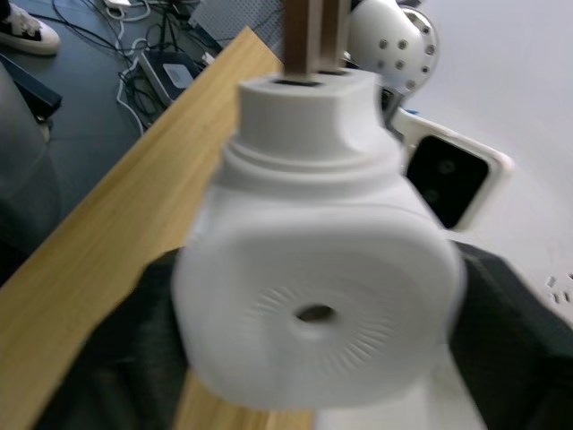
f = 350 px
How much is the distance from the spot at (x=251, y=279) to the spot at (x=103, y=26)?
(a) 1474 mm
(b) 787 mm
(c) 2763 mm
a
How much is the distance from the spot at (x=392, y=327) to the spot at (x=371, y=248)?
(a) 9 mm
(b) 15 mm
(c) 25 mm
c
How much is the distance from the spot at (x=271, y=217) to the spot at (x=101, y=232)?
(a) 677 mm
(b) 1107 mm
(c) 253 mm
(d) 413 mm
c
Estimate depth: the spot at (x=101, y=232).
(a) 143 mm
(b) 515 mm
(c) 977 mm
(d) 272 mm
d
